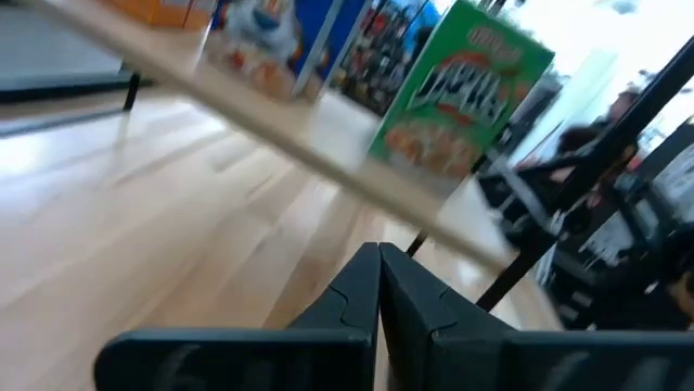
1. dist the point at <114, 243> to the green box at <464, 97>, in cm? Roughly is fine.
Approx. 29 centimetres.
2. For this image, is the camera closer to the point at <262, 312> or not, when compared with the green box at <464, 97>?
Nope.
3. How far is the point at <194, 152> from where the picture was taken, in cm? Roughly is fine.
Approx. 45 centimetres.
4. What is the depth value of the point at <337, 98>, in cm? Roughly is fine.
Approx. 39 centimetres.
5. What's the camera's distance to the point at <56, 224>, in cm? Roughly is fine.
Approx. 26 centimetres.
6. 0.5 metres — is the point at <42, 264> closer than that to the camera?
Yep.
